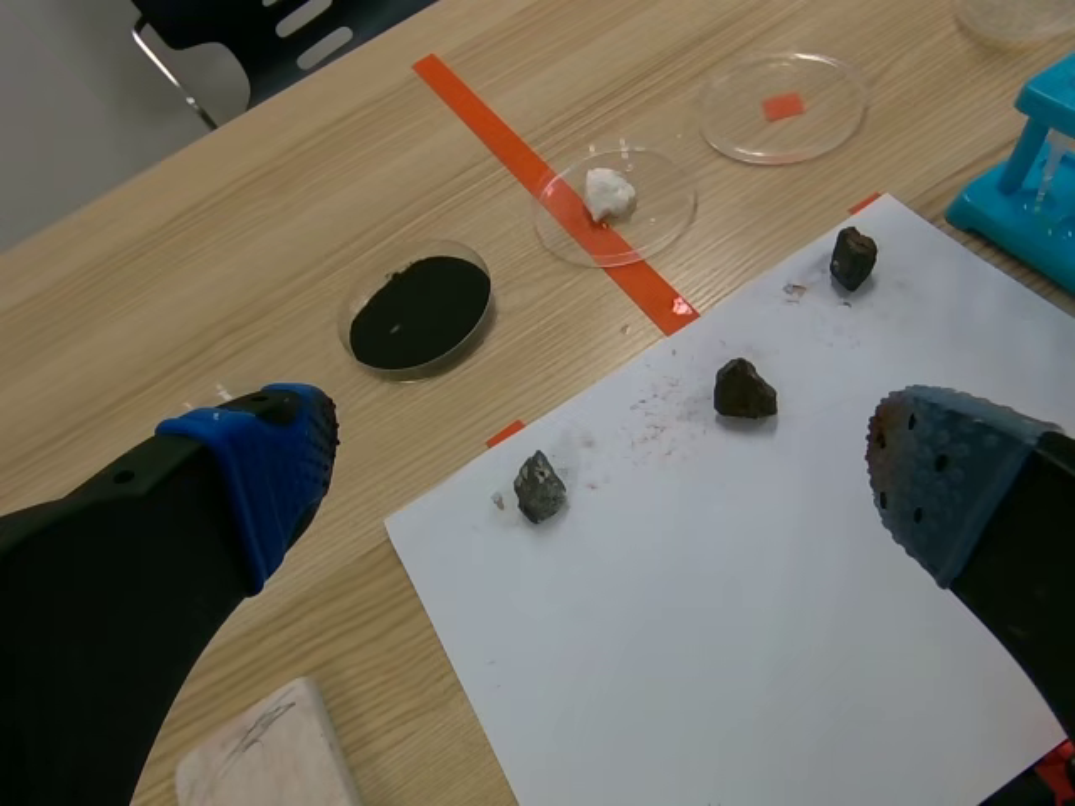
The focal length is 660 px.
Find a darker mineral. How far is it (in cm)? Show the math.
Pixel: (741, 395)
Edge pixels: (714, 388), (773, 388)
Size in pixels = 773 - 714 = 59 px
Physical size: about 2.4 cm
Depth = focal length * physical size / size in pixels = 660 * 2.4 / 59 = 26.8 cm
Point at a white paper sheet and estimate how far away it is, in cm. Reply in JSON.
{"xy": [714, 633], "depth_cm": 25.0}
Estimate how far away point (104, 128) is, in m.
0.96
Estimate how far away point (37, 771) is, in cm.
6.0
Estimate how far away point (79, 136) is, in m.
0.95
